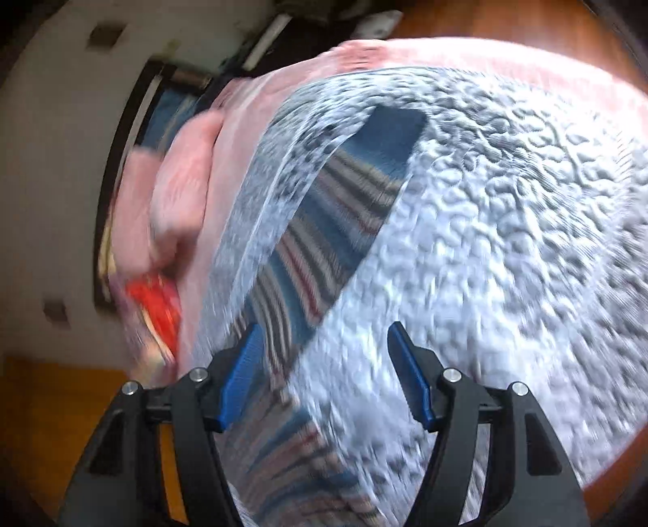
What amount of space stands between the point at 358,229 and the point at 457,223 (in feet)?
0.421

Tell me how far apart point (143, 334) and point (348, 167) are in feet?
3.210

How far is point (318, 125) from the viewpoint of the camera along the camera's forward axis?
417 mm

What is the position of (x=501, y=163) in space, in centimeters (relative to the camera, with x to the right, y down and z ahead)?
(17.7, -10.5, 19.0)

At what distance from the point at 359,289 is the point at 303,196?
20.0 cm

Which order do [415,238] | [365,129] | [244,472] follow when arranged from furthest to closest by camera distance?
1. [244,472]
2. [365,129]
3. [415,238]

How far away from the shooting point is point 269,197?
495 mm

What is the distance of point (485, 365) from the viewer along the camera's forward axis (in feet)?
0.586

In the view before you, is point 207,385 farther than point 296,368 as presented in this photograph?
No

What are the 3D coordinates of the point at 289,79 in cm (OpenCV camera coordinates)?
(-10.9, -56.5, 58.9)

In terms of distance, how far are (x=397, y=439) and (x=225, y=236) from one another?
608 mm

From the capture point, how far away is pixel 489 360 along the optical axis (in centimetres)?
17.7

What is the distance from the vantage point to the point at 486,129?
20.1 centimetres

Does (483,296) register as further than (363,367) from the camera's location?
No

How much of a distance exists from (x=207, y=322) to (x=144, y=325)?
414mm

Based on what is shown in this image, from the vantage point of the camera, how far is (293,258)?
0.401m

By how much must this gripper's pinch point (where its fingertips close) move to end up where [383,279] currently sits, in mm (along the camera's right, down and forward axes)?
(64, -23, 150)

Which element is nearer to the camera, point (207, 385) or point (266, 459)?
point (207, 385)

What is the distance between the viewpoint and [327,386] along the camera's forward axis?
31.4cm

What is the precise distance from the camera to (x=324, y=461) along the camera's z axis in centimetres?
29.1

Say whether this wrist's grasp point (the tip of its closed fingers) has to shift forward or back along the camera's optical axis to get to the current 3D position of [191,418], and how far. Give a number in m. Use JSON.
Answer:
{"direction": "back", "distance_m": 0.074}

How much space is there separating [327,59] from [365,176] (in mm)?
446

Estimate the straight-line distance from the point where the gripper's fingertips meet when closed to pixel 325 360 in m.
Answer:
0.215

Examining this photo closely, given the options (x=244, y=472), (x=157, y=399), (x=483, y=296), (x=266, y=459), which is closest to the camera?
(x=157, y=399)

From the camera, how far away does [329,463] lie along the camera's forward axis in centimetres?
28.3

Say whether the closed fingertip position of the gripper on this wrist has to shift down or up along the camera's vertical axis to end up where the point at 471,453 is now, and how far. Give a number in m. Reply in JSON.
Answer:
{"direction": "down", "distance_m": 0.018}

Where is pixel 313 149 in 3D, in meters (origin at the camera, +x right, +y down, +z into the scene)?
(-0.022, -0.210, 0.413)
